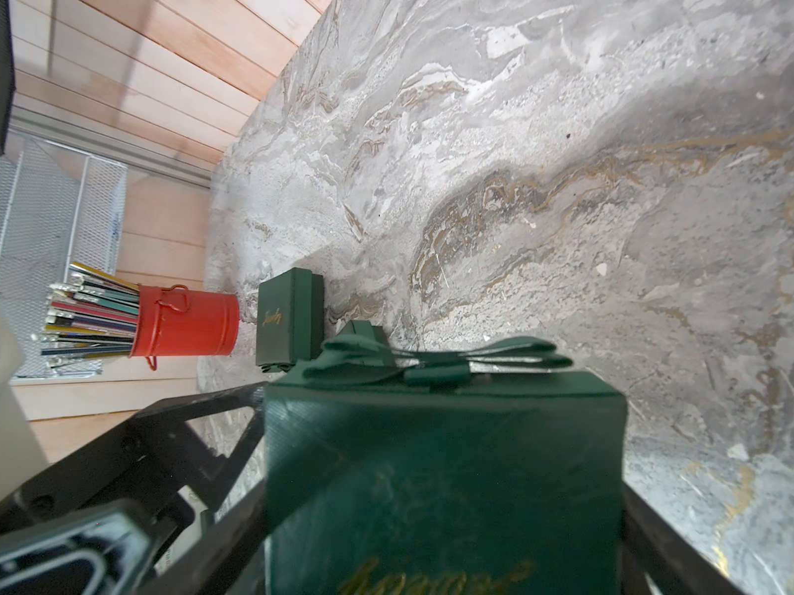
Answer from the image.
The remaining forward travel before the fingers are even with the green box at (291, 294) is 0.221 m.
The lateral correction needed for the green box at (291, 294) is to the left.
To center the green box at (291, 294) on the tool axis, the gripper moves 0.147 m to the left and 0.055 m down.
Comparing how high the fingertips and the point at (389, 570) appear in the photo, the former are higher.
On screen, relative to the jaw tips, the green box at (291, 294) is higher.
